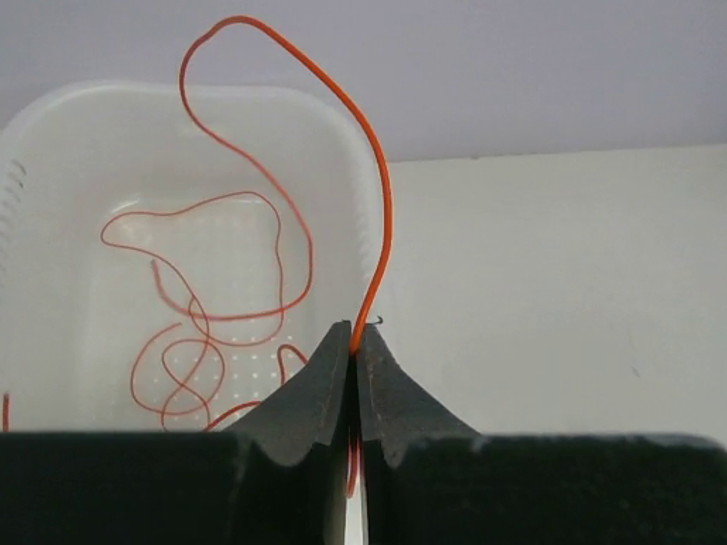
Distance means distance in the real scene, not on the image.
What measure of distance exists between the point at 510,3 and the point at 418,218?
24.6cm

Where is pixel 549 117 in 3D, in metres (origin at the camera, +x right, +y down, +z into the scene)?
(0.210, -0.177, 0.636)

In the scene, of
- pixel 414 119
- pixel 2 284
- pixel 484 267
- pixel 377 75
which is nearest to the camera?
pixel 2 284

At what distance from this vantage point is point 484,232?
0.644 meters

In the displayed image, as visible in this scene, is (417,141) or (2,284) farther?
(417,141)

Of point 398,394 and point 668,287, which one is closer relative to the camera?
point 398,394

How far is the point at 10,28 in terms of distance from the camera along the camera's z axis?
38.1 cm

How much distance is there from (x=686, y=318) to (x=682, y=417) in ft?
0.395

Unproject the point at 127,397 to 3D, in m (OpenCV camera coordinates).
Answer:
(-0.213, 0.112, 0.489)

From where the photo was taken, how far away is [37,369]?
0.421 metres

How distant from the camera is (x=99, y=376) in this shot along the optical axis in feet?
1.609

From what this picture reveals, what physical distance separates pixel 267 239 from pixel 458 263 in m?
0.211

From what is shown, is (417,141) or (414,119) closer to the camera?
(414,119)

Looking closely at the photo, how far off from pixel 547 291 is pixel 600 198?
16.3 cm

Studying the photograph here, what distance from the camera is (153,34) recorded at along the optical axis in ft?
1.350

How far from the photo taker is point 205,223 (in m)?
0.570

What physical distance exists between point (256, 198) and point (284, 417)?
20.58 inches

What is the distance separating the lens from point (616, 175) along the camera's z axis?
72.1cm

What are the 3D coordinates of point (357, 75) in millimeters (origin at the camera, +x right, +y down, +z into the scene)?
(-8, -179, 502)

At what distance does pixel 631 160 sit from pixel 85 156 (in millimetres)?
655

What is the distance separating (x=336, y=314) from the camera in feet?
1.683

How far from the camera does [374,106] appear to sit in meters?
0.551

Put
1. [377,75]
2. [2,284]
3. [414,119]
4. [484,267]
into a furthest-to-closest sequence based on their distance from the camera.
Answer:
[484,267], [414,119], [377,75], [2,284]
